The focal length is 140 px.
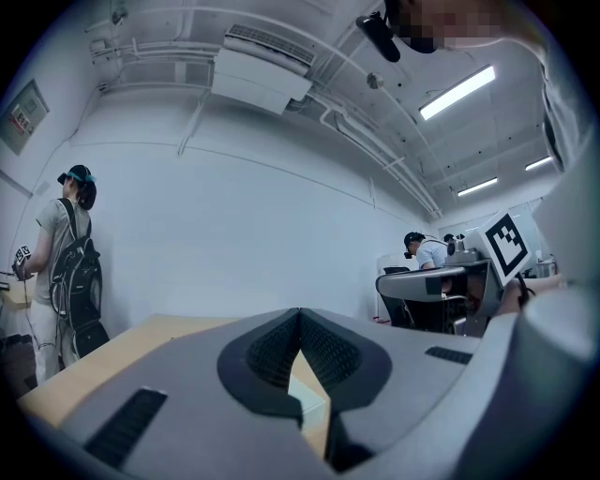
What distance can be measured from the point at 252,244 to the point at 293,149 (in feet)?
4.380

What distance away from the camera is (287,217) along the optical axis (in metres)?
1.368

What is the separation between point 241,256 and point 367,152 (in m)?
2.285

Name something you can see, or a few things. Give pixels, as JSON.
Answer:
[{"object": "case", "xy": [309, 392]}]

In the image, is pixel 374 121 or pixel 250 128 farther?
pixel 374 121

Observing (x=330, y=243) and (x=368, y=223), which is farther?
(x=368, y=223)

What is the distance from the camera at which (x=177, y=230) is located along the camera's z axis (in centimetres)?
87.8

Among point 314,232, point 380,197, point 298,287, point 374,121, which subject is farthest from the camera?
point 380,197

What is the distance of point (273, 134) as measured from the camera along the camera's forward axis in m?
1.538

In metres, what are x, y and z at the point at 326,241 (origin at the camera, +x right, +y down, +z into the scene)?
(0.294, 0.022, 1.549)

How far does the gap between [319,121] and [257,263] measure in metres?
2.399

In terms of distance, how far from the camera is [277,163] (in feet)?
4.777

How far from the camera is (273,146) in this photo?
1496 mm

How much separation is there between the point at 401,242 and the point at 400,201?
1.183 metres

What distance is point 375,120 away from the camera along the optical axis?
1779mm

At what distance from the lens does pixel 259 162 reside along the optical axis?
4.406ft

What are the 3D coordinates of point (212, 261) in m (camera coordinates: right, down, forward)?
(-0.668, 0.165, 0.970)

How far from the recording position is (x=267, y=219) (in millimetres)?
1263
